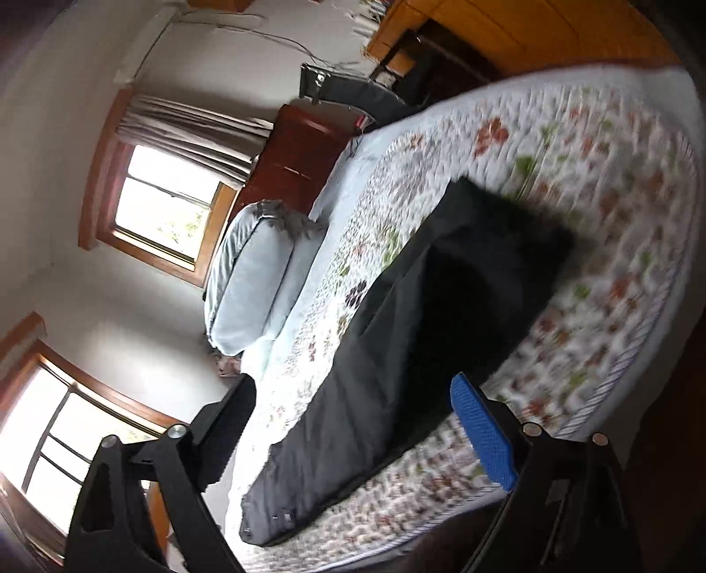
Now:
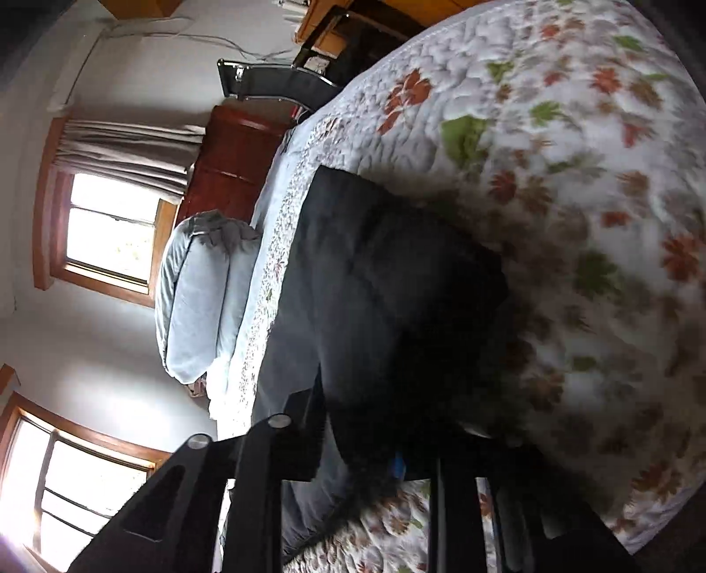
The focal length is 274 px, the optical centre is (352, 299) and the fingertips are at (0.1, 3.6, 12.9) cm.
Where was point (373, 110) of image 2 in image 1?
[465, 138]
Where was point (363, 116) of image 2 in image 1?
[456, 141]
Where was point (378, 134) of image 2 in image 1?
[473, 156]
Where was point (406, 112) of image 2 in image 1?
[494, 146]
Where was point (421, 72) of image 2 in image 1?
[501, 121]
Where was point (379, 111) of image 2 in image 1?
[471, 140]
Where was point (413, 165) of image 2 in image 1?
[497, 176]
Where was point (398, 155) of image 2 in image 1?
[489, 172]
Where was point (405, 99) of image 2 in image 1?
[492, 138]
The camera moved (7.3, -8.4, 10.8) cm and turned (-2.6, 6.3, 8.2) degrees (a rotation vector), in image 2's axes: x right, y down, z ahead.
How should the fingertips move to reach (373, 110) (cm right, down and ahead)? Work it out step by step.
Same point in image 1: (465, 138)
Lens distortion: too large to triangulate
Depth by eye ≈ 21.8 cm
Right of the camera ≈ 2.0 cm
Down from the camera ≈ -18.3 cm
Offset = (right, down, depth) - fingertips = (2.0, -18.3, 21.8) - (0.1, 3.6, 12.9) = (1.9, -21.9, 8.9) cm
Between the fingers? no
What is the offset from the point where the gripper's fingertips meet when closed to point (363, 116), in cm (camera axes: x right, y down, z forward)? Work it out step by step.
Same point in image 1: (456, 141)
Lens distortion: too large to triangulate
Depth by eye ≈ 24.4 cm
Right of the camera ≈ 1.2 cm
Down from the camera ≈ -19.6 cm
Offset = (right, down, depth) - fingertips = (1.2, -19.6, 24.4) - (0.1, 3.6, 12.9) = (1.1, -23.2, 11.5) cm
Between the fingers? no
